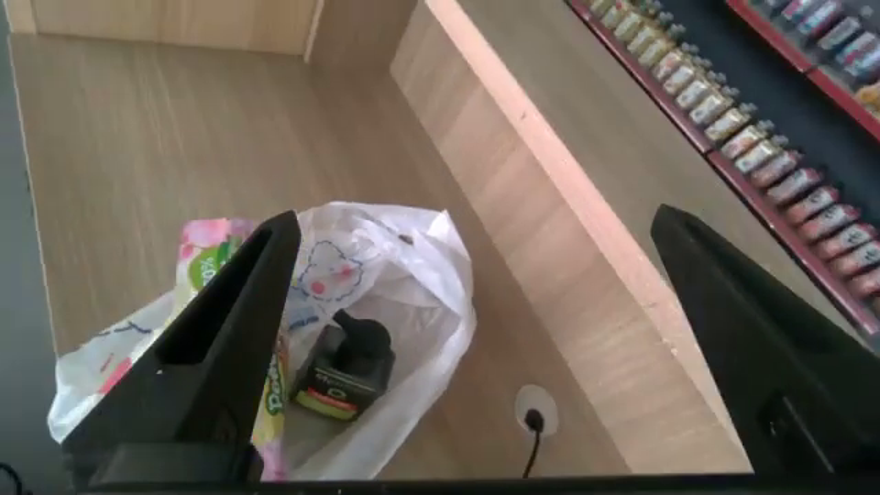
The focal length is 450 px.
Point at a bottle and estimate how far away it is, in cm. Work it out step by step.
Pixel: (344, 365)
Opposite edges: (313, 350), (387, 387)
Apparent size = sqrt((387 - 313)^2 + (387 - 350)^2) = 83 px
Physical size ≈ 6.0 cm
Depth = focal length * physical size / apparent size = 450 * 6.0 / 83 = 32.5 cm
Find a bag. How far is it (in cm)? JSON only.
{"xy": [399, 275], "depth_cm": 47.7}
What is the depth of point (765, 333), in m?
0.08
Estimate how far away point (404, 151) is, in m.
0.61
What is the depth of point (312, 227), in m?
0.45
